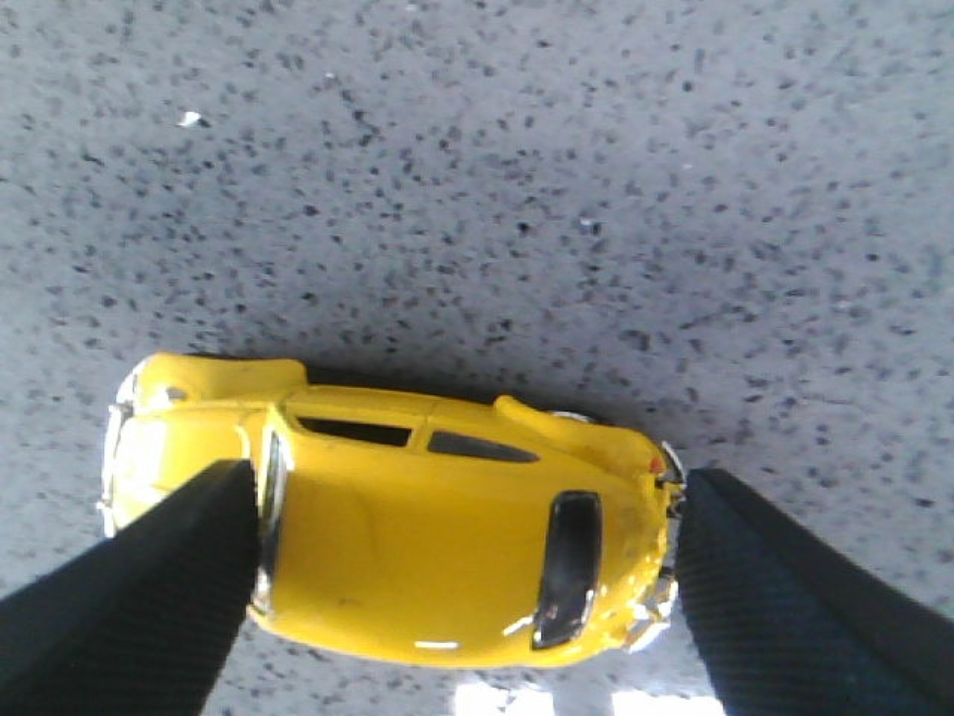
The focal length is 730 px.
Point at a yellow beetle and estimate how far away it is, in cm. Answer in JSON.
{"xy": [438, 530], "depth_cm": 11.0}
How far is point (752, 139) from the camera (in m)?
0.144
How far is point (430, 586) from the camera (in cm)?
10.9
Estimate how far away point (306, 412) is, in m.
0.120
